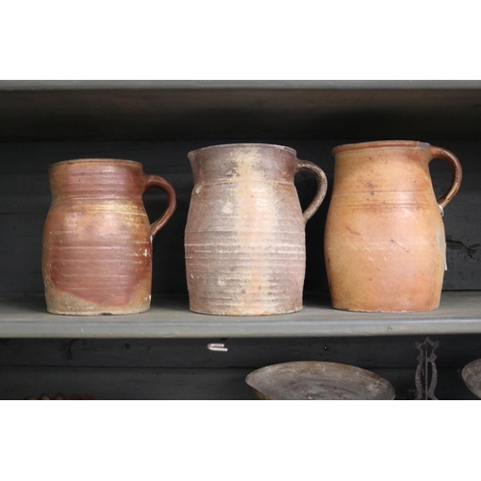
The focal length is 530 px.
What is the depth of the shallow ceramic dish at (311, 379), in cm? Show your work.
Opposite edges: (245, 381), (389, 382)
True span ≈ 35.2 cm
Apparent span = sqrt((389 - 245)^2 + (382 - 381)^2) = 144 px
Distance = focal length * true span / apparent span = 530 * 35.2 / 144 = 129.6 cm
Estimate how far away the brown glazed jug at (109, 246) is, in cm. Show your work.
Opposite edges: (109, 158), (109, 314)
True span ≈ 30.8 cm
Apparent span = 314 - 158 = 156 px
Distance = focal length * true span / apparent span = 530 * 30.8 / 156 = 104.6 cm
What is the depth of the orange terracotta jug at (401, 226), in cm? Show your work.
Opposite edges: (392, 141), (392, 312)
True span ≈ 34.1 cm
Apparent span = 312 - 141 = 171 px
Distance = focal length * true span / apparent span = 530 * 34.1 / 171 = 105.7 cm
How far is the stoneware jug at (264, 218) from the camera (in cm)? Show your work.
Opposite edges: (255, 143), (255, 315)
True span ≈ 33.2 cm
Apparent span = 315 - 143 = 172 px
Distance = focal length * true span / apparent span = 530 * 33.2 / 172 = 102.3 cm
